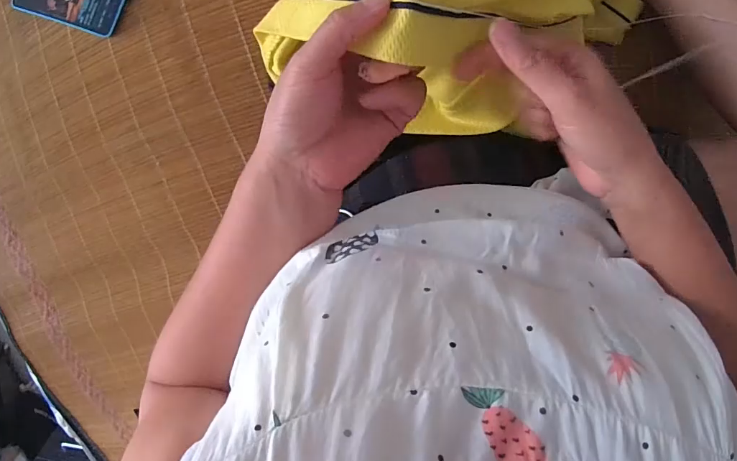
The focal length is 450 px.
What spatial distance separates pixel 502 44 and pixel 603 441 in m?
0.18

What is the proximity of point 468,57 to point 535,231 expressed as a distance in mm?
105

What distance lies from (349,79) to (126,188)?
0.36 metres

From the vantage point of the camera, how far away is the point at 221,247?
0.26 m

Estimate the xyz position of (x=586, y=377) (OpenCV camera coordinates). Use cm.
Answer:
(8.9, 5.6, 15.8)

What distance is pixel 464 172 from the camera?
11.86 inches

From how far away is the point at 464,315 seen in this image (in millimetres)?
184

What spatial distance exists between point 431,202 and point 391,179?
0.149ft

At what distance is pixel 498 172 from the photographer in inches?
11.68

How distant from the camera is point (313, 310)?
0.18 m

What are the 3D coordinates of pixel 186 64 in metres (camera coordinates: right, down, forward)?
(-0.185, -0.179, 0.415)

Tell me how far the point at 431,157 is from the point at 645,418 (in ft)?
0.74

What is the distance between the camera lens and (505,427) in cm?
15.0

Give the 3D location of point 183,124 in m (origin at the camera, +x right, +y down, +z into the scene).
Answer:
(-0.197, -0.121, 0.445)

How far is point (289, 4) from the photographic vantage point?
0.878 ft

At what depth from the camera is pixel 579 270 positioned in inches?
9.17

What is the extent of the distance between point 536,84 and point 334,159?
113 millimetres

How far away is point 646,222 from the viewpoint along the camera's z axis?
219 millimetres
